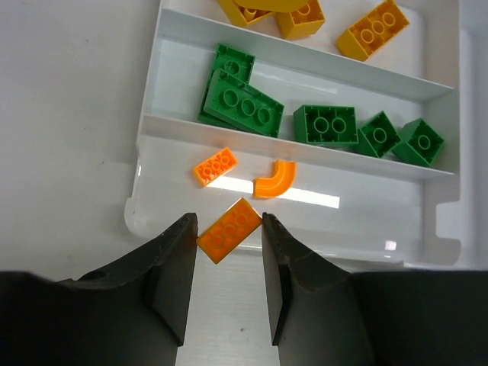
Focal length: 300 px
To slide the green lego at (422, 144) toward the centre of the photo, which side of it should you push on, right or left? Right.
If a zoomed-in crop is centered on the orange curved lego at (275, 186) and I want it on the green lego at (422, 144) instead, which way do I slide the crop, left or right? Right.
